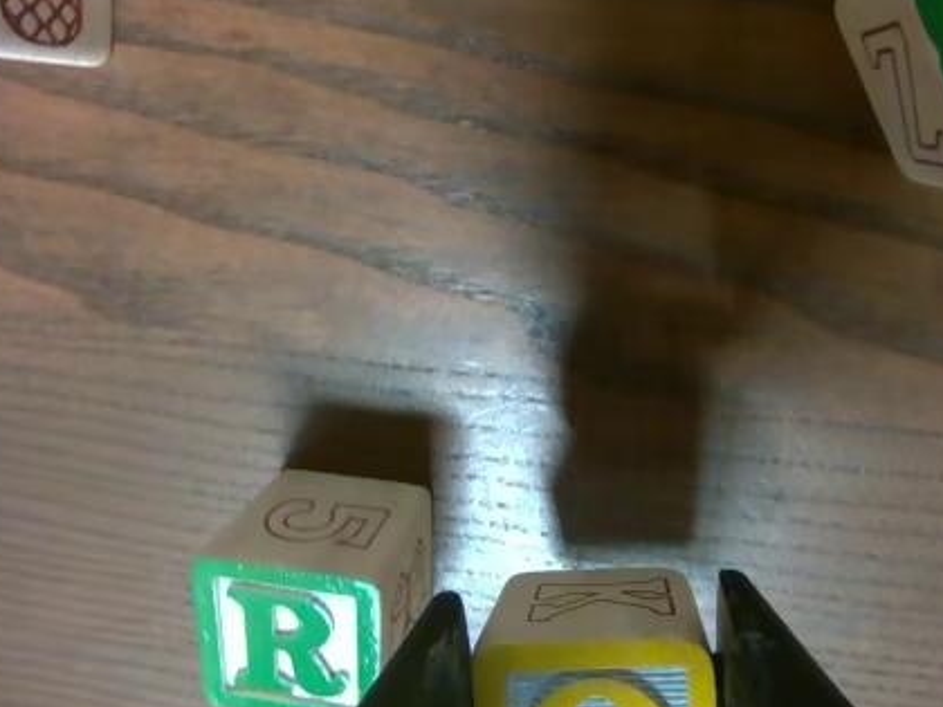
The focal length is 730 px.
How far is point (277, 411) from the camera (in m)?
0.14
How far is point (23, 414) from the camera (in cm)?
14.0
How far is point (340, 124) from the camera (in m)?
0.12
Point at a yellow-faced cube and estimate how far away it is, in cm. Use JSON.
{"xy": [593, 660], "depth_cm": 8.5}
